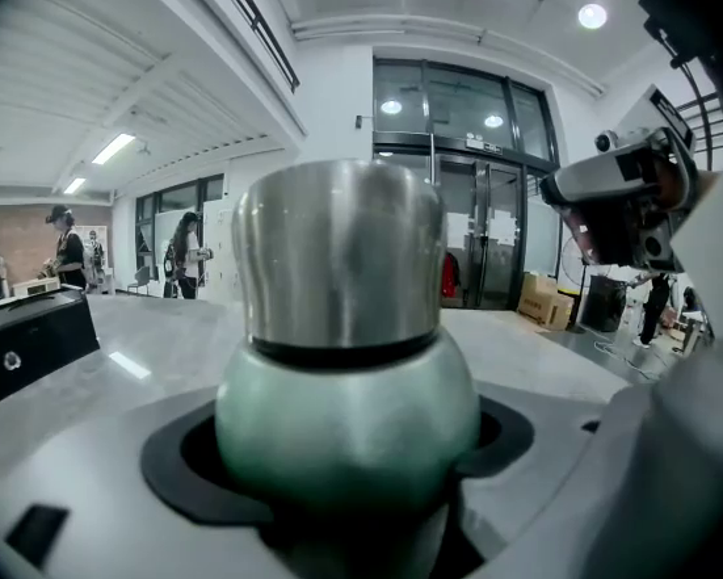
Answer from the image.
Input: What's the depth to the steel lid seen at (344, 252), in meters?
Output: approx. 0.072 meters
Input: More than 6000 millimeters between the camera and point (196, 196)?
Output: nope
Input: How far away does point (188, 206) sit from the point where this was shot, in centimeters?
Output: approx. 311.5 centimeters
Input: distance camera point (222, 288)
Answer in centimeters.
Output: approx. 260.8 centimeters
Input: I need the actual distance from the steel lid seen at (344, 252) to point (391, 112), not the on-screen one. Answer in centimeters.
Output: approx. 395.2 centimeters
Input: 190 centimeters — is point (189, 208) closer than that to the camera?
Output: nope
